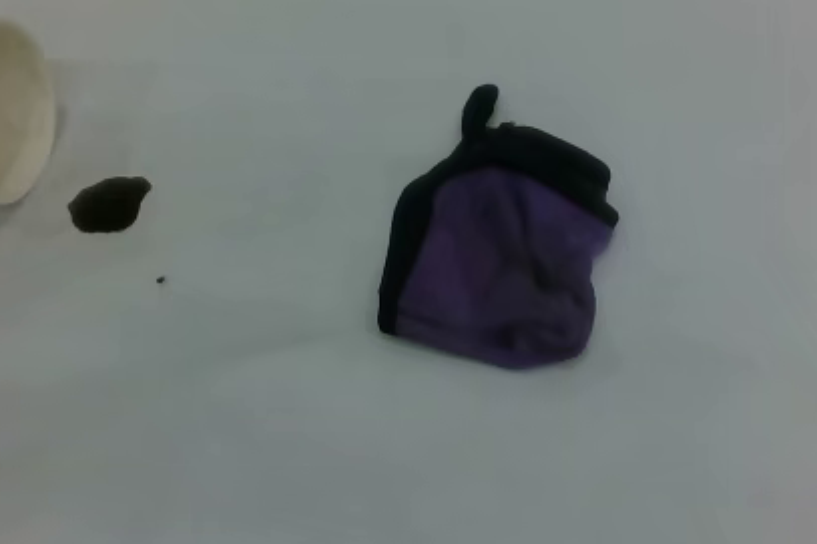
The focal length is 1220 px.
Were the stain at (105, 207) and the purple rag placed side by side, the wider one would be the purple rag.
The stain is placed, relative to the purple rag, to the left in this shot.
